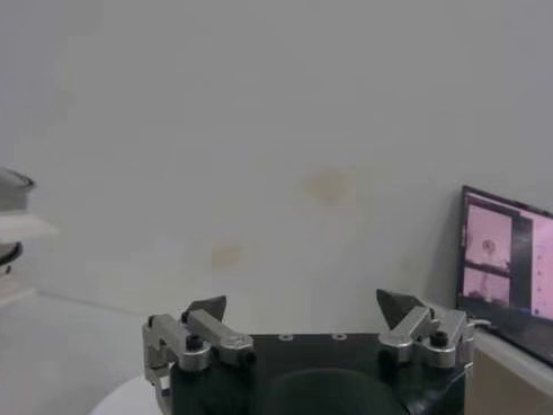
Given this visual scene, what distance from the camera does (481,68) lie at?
0.777m

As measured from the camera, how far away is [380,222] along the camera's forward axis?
2.476 ft

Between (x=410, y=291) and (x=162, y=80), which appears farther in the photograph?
(x=410, y=291)

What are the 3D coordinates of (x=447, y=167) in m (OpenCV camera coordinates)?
(0.361, -0.084, 0.775)

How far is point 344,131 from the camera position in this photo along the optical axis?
2.404ft

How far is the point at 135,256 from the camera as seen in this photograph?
2.236 feet

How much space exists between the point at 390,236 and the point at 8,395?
0.646m

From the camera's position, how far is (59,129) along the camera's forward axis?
64.6 centimetres

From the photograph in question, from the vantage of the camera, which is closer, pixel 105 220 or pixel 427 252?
pixel 105 220

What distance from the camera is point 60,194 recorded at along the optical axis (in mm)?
653

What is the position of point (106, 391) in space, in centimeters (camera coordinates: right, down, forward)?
(-20.2, 21.8, 44.4)

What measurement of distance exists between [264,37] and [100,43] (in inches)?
11.21

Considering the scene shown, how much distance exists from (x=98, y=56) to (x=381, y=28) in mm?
529

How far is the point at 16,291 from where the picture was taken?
368mm

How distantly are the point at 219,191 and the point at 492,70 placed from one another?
2.073 ft

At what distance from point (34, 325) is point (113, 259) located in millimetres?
158

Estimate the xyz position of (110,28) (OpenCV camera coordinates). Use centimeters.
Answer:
(-28.4, -30.7, 65.1)

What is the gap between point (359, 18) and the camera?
727 millimetres

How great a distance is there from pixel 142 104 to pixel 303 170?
31.5 cm

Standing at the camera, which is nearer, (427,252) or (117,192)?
(117,192)

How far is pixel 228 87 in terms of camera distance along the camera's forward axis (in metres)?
0.692
